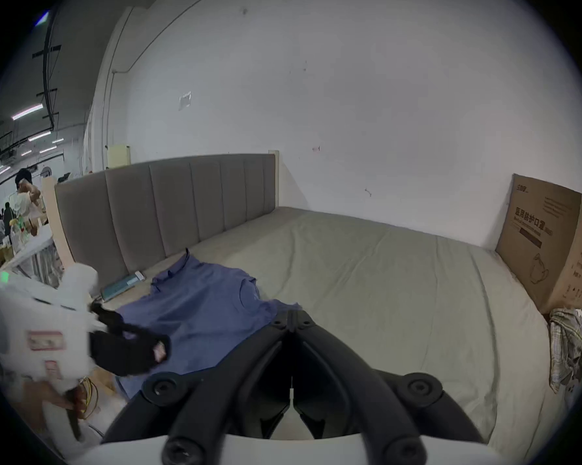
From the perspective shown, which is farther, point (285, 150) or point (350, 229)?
point (285, 150)

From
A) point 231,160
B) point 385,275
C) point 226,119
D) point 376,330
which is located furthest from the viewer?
point 226,119

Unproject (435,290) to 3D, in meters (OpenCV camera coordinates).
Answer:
(0.436, 0.173, 0.432)

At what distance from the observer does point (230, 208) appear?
0.84 metres

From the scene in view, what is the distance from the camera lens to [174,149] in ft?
5.37

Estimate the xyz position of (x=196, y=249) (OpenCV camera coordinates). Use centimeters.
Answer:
(-36.1, 6.5, 64.9)

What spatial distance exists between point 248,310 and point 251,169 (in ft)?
2.42

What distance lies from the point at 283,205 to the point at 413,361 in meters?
1.14

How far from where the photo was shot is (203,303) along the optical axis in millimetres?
395

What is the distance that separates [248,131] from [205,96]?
0.65m

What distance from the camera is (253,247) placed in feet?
2.22

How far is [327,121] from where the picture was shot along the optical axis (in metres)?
0.94

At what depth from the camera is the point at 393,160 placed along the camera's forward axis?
85.1 centimetres

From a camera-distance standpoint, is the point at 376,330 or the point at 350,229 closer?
the point at 376,330

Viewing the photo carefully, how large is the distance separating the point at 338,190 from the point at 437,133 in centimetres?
67.6

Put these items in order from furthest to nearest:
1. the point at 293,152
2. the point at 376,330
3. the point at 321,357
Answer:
the point at 293,152 > the point at 376,330 > the point at 321,357

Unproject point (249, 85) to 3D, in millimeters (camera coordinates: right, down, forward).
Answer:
(-298, -1058, 1044)

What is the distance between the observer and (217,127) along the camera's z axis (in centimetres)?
128.6

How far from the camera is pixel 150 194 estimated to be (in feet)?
1.58

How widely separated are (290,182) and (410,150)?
75.6cm

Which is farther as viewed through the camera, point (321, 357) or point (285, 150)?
point (285, 150)

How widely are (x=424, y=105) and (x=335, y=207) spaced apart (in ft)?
2.65

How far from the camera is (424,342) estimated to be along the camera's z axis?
0.917 feet
